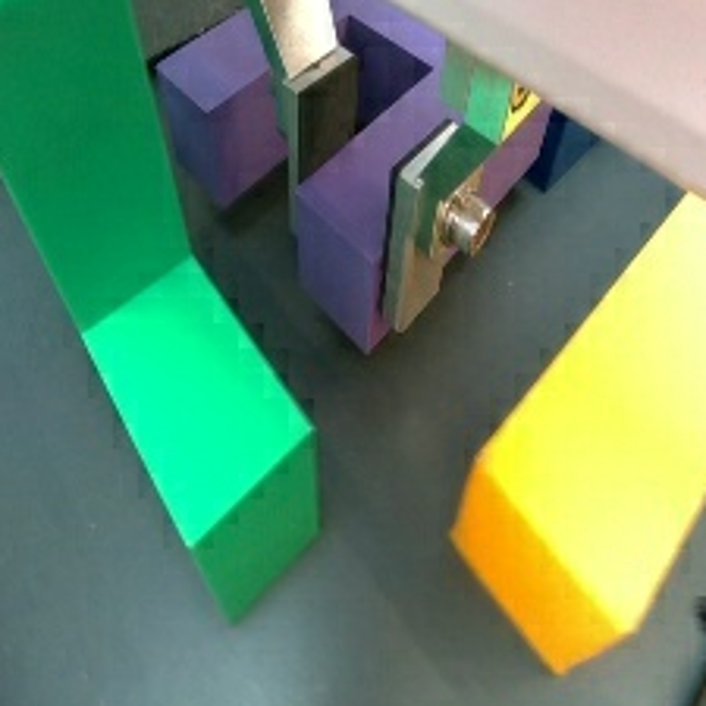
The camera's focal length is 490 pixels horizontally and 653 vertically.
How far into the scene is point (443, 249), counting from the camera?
14cm.
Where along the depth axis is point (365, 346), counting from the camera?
16cm.
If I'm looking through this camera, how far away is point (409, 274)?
13cm.
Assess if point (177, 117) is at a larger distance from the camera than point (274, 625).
Yep.
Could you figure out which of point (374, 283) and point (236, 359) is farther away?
Point (374, 283).
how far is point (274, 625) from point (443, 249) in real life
9cm.
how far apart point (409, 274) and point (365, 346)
3cm.
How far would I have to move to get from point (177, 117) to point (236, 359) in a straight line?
11cm.
